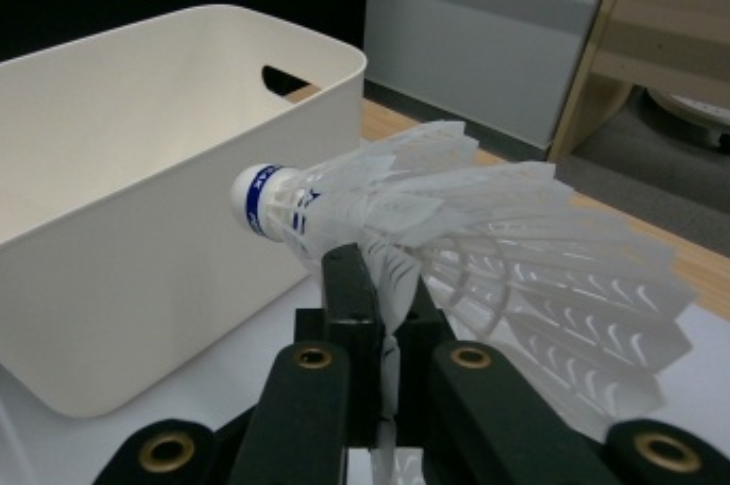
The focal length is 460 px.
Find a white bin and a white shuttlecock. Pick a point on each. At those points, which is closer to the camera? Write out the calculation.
White bin: pixel (58, 162), depth ≈ 34.0 cm
White shuttlecock: pixel (554, 286), depth ≈ 12.5 cm
Depths: 12.5 < 34.0
Closer to the camera: white shuttlecock
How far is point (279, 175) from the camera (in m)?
0.15
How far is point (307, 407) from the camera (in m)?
0.06
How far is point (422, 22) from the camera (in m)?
1.47
